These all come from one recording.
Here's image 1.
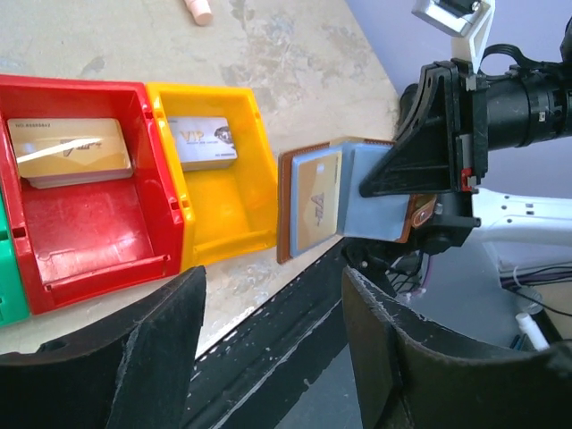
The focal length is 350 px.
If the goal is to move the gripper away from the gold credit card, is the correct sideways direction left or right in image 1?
right

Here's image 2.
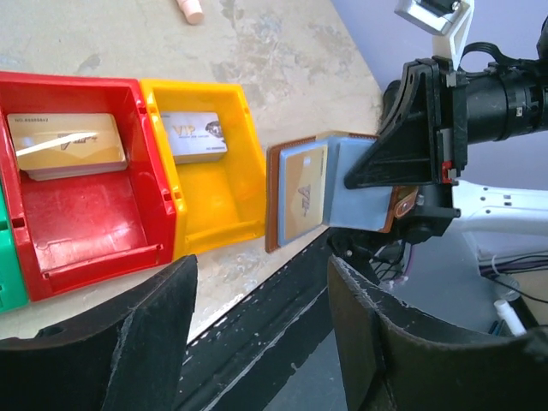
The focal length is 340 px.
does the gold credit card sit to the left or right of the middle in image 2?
left

